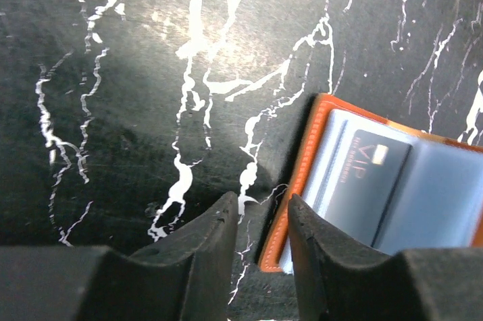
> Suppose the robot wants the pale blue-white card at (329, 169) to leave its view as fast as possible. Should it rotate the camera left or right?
left
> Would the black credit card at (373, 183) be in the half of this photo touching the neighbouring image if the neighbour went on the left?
no
